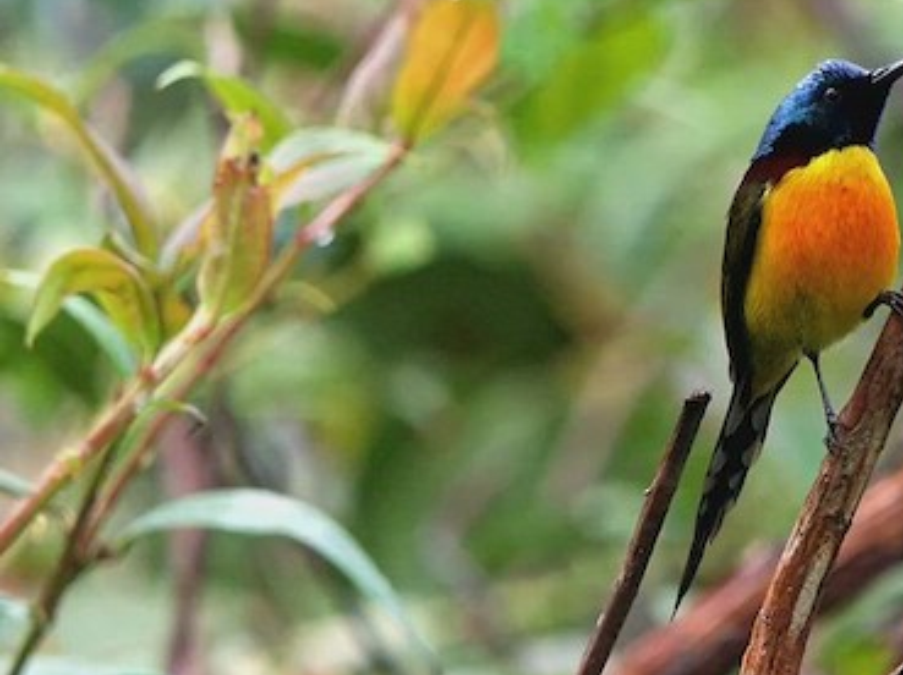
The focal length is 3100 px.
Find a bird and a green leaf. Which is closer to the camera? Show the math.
Bird: pixel (803, 262), depth ≈ 58.5 cm
Green leaf: pixel (277, 524), depth ≈ 49.4 cm
Comparison: 49.4 < 58.5
Answer: green leaf
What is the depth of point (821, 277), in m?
0.582
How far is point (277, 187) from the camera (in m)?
0.490
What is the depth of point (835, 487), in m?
0.407
